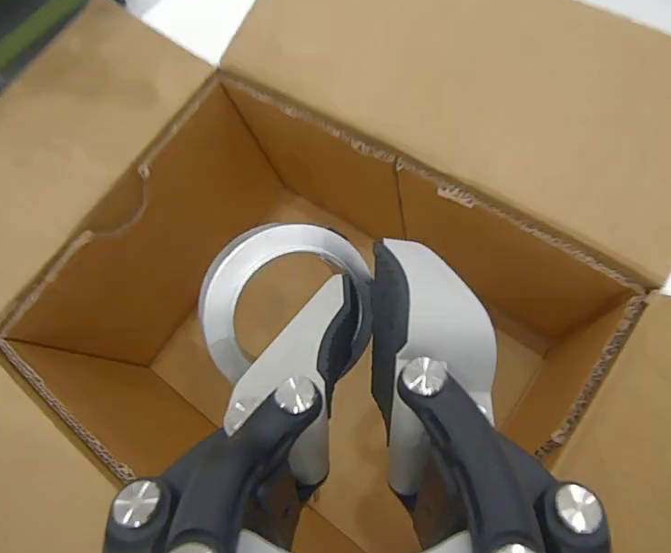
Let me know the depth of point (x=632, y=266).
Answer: Roughly 196mm
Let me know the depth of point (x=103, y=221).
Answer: Roughly 298mm
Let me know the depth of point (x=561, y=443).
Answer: Roughly 190mm
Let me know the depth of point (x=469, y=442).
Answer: Roughly 75mm
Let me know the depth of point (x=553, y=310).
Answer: Roughly 286mm
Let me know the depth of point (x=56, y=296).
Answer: Roughly 294mm
